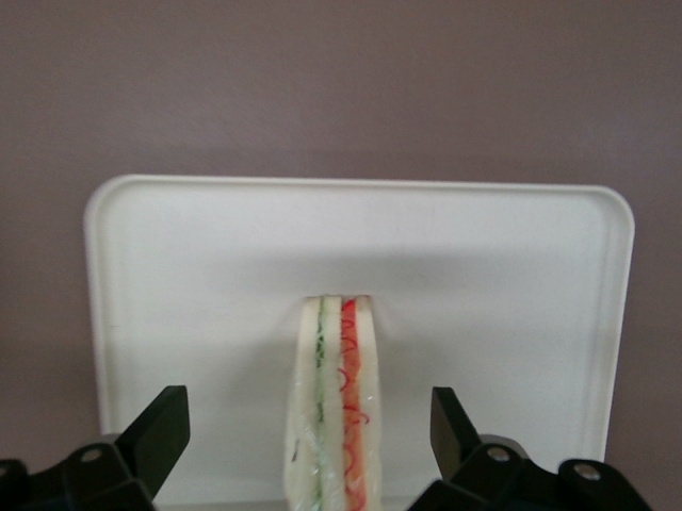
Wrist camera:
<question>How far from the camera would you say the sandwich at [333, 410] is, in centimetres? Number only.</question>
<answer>22.4</answer>
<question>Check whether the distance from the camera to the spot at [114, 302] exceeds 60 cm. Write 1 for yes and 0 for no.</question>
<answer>0</answer>
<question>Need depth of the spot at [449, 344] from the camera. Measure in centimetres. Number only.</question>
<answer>30.8</answer>
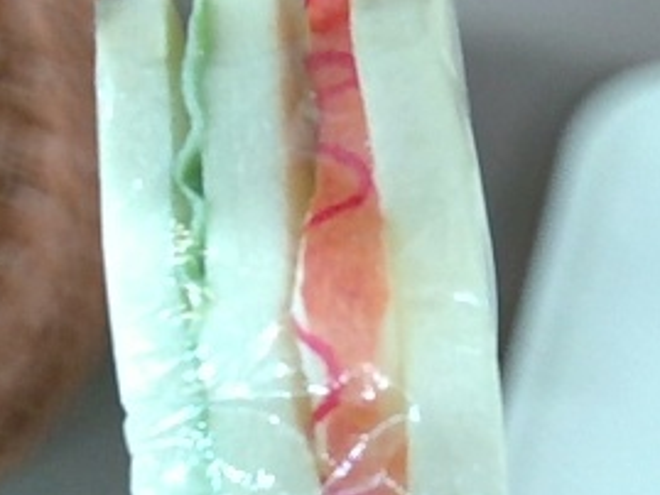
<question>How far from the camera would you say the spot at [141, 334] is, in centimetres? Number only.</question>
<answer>10.4</answer>
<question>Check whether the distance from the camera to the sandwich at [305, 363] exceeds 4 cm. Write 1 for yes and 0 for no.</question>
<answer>1</answer>
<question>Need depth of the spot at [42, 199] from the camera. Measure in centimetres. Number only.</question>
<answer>29.0</answer>
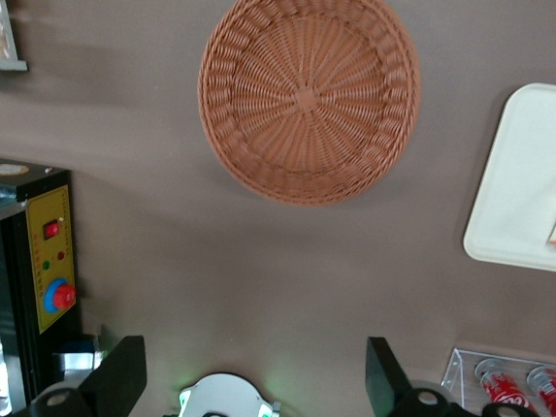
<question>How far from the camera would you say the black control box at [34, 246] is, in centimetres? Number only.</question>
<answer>56.9</answer>
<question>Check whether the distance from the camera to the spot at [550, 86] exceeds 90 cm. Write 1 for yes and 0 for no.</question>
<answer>0</answer>
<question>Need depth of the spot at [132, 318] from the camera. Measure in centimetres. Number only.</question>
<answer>71.3</answer>
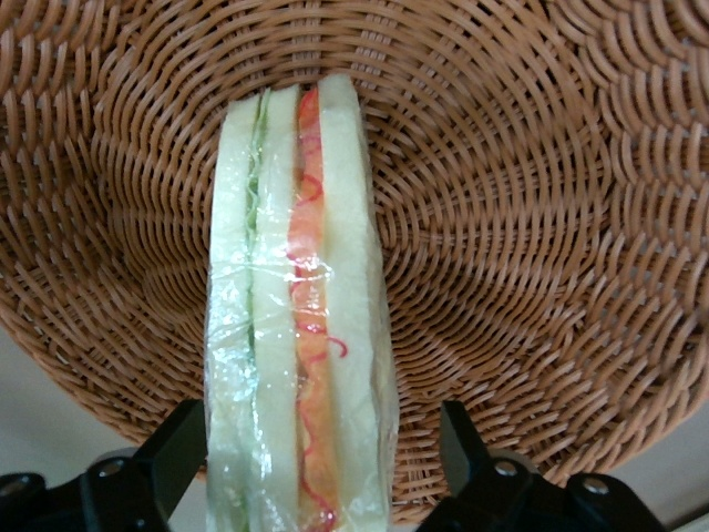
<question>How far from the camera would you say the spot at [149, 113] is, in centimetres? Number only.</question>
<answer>17.3</answer>
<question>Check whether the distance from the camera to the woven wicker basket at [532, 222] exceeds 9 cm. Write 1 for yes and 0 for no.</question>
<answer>1</answer>
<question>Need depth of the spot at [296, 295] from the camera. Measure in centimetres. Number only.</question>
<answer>12.3</answer>
